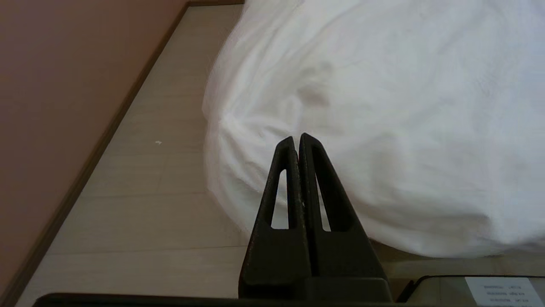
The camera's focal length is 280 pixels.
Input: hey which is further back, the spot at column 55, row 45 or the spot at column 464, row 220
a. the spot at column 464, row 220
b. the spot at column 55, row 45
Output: b
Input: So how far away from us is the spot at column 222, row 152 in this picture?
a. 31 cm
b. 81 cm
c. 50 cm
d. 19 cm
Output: a
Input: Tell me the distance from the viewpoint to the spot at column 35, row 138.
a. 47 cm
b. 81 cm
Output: b
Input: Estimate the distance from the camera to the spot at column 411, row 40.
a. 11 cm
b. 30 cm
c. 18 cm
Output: b
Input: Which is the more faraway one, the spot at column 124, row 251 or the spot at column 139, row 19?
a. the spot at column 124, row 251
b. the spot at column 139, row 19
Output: b
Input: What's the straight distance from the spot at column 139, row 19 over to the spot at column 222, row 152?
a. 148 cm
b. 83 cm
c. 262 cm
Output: a
